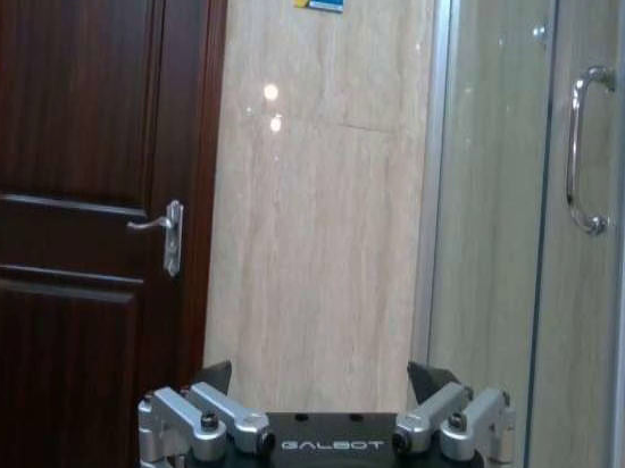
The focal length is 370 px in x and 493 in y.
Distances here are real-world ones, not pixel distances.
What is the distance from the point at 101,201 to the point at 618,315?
1107 mm

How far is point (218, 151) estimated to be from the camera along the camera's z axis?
3.031 feet

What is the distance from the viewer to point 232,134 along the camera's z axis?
0.93 metres

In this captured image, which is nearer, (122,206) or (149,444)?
(149,444)

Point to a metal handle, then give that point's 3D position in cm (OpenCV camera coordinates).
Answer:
(574, 147), at (36.0, -8.9, 51.4)

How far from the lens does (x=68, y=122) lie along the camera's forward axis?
98.7 centimetres

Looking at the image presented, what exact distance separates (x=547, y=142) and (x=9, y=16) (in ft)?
4.26

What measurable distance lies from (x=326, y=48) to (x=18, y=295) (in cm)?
96.7

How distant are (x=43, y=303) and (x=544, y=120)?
1192 millimetres

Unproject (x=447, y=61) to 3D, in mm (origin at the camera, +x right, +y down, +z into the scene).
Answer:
(351, -337, 974)

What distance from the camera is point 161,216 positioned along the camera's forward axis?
1001mm

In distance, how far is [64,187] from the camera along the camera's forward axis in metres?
0.98

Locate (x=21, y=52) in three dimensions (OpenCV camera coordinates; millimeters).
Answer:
(-796, -371, 982)

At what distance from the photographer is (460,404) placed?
6.20 inches

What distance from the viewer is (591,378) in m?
0.49

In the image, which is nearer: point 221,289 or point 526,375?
point 526,375

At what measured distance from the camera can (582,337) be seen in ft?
1.66

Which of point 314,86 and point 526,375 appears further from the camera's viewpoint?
point 314,86
